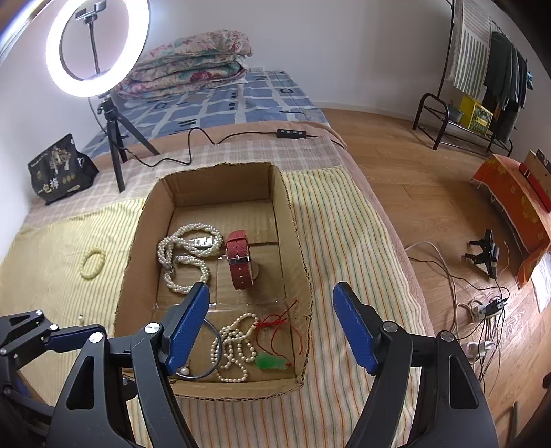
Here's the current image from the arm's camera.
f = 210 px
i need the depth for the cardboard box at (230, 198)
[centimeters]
30.5 cm
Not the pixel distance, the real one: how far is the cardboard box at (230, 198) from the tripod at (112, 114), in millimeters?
324 mm
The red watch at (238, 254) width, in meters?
0.021 m
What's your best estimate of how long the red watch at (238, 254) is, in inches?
2.3 in
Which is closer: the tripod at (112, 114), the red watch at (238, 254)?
the red watch
